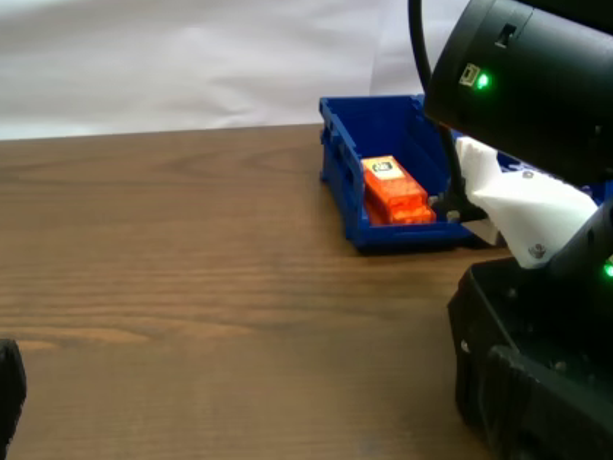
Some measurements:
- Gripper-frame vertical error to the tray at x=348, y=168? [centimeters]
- It's 8.2cm down in the gripper's frame.
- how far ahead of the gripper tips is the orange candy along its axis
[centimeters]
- 29.5cm or so.
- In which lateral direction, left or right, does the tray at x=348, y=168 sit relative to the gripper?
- Confirmed: right.
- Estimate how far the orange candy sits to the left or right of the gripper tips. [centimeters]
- Roughly 11.0cm to the right.
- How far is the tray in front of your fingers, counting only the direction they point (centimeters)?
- Still 30.2cm.
